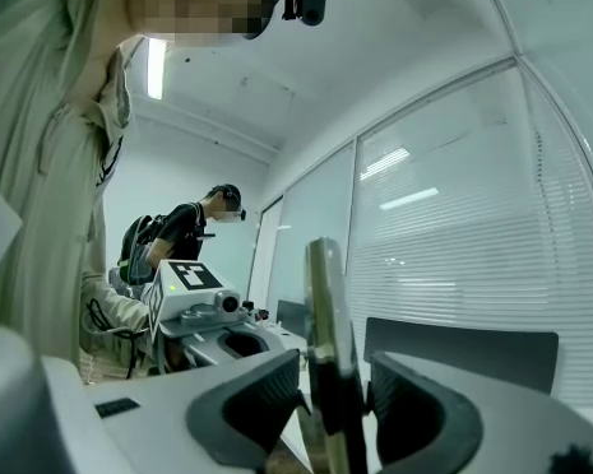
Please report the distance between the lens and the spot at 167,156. 2.75 meters
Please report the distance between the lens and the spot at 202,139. 2.99 meters
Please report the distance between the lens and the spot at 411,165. 0.91 meters
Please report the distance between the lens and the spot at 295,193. 2.11 meters
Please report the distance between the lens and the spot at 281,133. 2.94 meters
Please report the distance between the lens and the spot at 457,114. 0.71 meters
